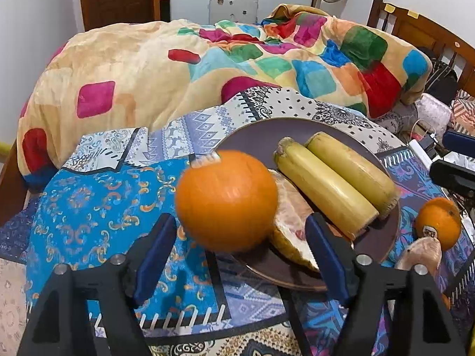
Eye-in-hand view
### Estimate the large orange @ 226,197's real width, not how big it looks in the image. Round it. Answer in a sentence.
The width across the large orange @ 226,197 works out to 6 centimetres.

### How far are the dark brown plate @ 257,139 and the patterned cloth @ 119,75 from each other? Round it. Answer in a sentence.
A straight line from the dark brown plate @ 257,139 to the patterned cloth @ 119,75 would be 36 centimetres long.

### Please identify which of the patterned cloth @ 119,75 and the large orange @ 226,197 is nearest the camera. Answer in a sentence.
Comparing how far the patterned cloth @ 119,75 and the large orange @ 226,197 are from the camera, the nearer is the large orange.

